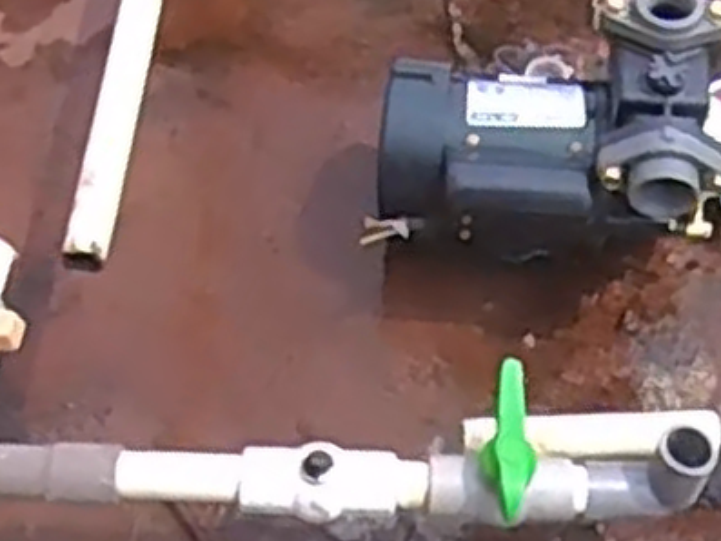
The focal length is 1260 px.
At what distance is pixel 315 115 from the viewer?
3.367 feet

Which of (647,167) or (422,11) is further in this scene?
(422,11)

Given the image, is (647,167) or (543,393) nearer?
(647,167)

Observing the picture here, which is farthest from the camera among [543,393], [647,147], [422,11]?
[422,11]

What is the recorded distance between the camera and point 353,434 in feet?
2.902

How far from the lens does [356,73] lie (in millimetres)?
1057

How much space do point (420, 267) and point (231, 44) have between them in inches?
11.21

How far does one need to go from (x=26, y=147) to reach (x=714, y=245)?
555 mm

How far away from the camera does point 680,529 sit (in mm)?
830

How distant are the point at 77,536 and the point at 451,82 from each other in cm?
39.2

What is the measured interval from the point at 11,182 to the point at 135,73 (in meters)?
0.251

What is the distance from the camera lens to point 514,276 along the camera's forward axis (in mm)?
937

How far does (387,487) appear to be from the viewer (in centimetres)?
73.8

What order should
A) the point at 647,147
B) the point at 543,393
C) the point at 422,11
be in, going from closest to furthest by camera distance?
1. the point at 647,147
2. the point at 543,393
3. the point at 422,11

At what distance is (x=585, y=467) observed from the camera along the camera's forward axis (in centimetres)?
75.5

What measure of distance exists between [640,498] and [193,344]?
35.6 cm

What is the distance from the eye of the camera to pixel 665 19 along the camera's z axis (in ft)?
2.627

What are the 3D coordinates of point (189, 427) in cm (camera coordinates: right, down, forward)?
(-11.7, 10.7, 90.0)

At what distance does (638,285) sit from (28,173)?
0.492 meters

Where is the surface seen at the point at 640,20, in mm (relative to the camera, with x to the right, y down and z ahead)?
(182, -162, 803)

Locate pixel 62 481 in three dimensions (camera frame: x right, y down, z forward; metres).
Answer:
(-0.165, 0.116, 0.733)

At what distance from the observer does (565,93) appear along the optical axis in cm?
86.6
